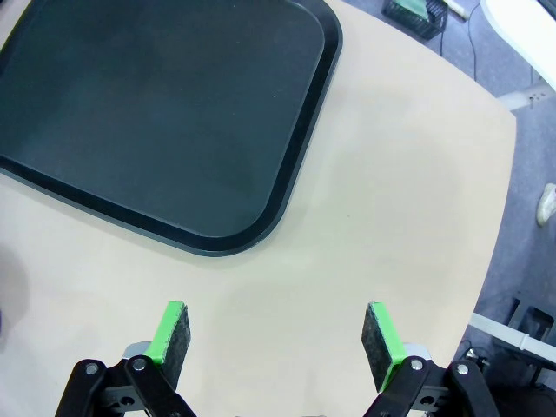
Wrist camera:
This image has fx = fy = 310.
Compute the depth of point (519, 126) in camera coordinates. approximately 135.3 centimeters
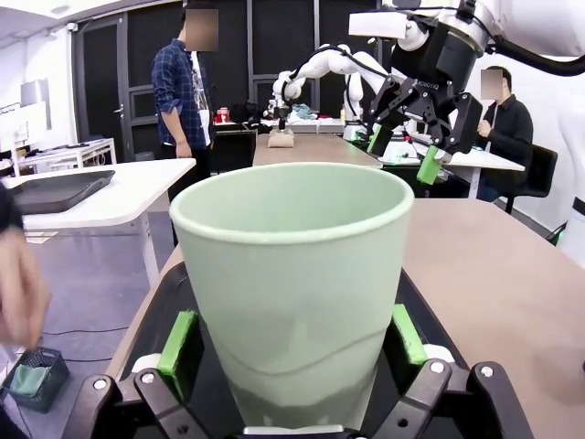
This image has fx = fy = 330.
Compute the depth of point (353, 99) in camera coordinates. approximately 217.0 centimeters
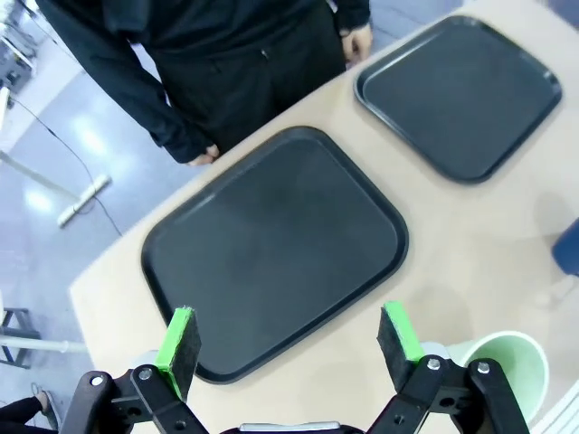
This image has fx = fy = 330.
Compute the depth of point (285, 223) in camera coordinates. approximately 45.0 centimeters
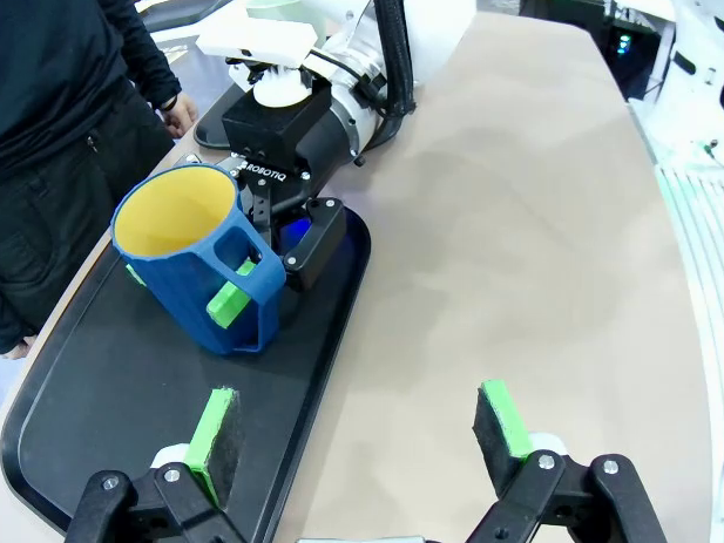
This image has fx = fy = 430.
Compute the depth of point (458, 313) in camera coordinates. approximately 31.9 centimeters
